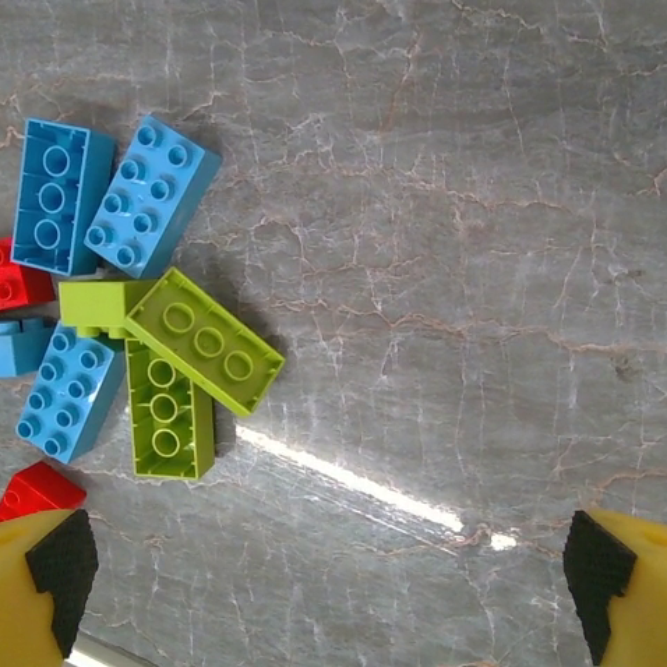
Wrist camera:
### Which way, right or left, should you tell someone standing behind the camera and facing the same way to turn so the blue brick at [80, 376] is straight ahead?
left

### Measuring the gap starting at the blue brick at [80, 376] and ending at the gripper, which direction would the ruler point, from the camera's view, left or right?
right

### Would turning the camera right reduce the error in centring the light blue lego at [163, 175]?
no

